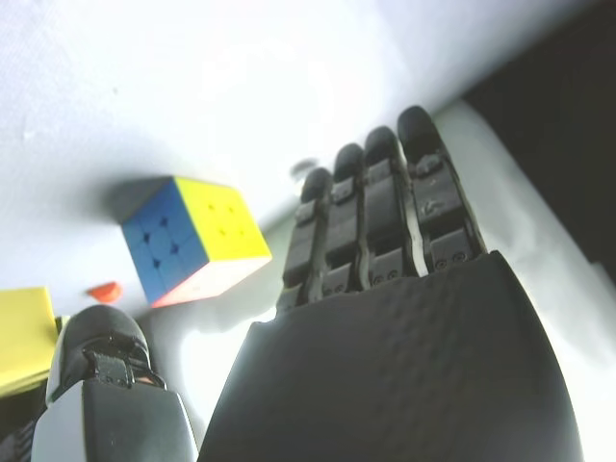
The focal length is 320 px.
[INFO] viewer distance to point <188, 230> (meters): 0.276
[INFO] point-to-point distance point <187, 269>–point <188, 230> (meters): 0.034
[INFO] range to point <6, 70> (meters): 0.150
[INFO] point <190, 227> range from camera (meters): 0.275
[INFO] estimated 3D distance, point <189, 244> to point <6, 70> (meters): 0.156
